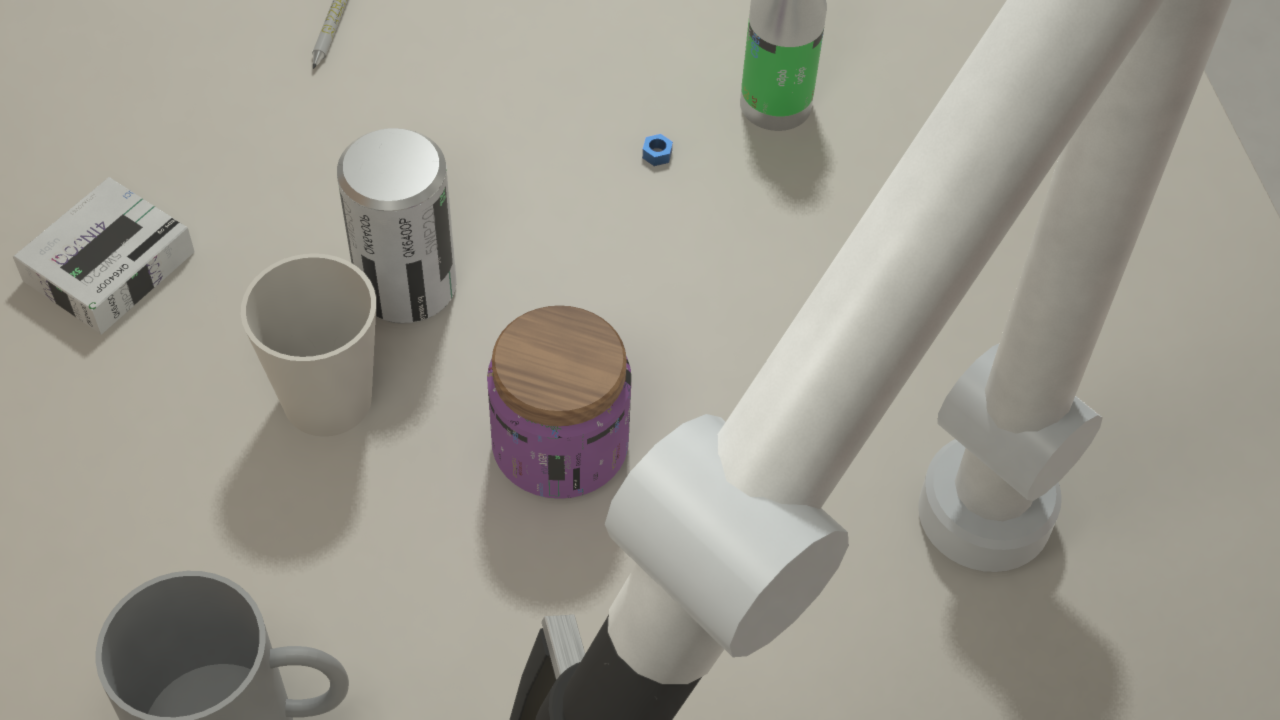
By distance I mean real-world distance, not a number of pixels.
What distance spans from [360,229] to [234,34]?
11.77 inches

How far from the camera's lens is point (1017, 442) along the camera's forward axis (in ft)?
3.208

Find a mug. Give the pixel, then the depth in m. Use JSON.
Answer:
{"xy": [202, 655], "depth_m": 1.009}

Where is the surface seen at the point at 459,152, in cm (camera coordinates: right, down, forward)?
(-12.6, -14.5, 125.2)

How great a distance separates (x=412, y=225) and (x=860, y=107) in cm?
37.3

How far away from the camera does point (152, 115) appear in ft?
4.147

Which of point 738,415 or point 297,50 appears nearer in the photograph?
point 738,415

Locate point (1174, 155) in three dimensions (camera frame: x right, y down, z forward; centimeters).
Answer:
(37.8, -14.5, 127.0)

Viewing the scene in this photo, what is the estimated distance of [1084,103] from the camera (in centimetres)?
63.6

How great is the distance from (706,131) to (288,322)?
1.122 feet

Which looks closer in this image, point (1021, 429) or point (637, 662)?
point (637, 662)

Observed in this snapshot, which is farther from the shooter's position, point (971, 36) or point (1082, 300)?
point (971, 36)

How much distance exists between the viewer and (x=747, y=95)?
4.140 feet

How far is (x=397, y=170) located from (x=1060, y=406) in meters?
0.415

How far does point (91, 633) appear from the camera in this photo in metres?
1.033

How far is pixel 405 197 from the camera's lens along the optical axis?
106.9 centimetres

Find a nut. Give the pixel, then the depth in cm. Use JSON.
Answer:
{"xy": [659, 144], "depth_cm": 125.6}

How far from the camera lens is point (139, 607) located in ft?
3.078

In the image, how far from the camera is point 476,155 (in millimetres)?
1251
